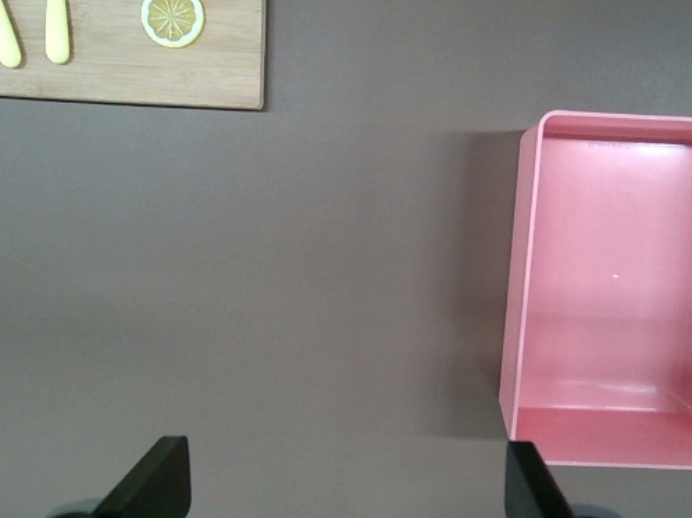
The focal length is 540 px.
Prompt: Find the distance between the surface at (542, 385) and the bin near (519, 281). (Unit: centimetres)
Response: 14.8 cm

Prompt: What's the camera's distance to the surface at (113, 22) (centimetres)?
Response: 52.5 cm

Prompt: What's the distance from my viewpoint to the surface at (389, 356) (centimetres)?
Response: 58.1 cm

